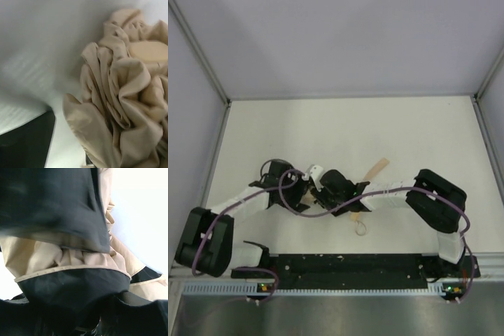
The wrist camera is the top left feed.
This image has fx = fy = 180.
the umbrella located at column 136, row 103 distance (gripper tips): 2.7 in
the flat tan end cap located at column 151, row 51 lateral side: right
estimated depth of the flat tan end cap located at column 151, row 51: 3.7 in
